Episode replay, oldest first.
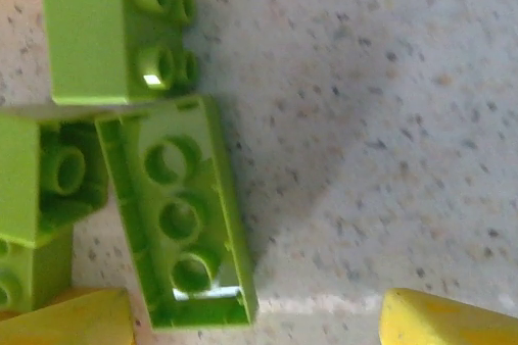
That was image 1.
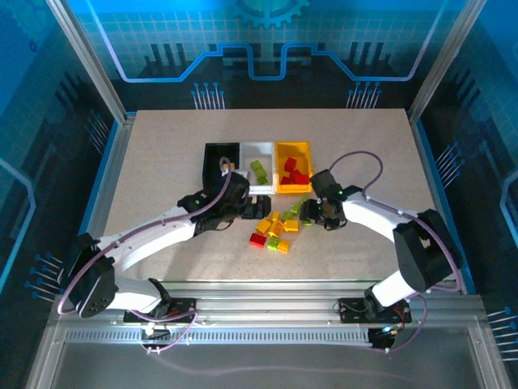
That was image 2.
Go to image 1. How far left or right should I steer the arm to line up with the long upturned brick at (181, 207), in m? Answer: 0.020m to the left
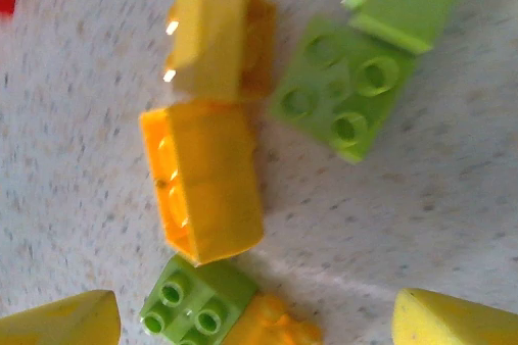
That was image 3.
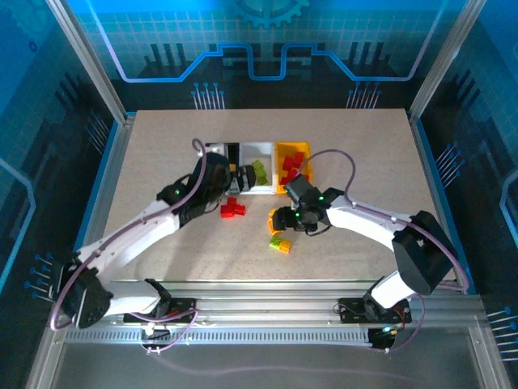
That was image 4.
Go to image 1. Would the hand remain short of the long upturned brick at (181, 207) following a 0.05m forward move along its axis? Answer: Nope
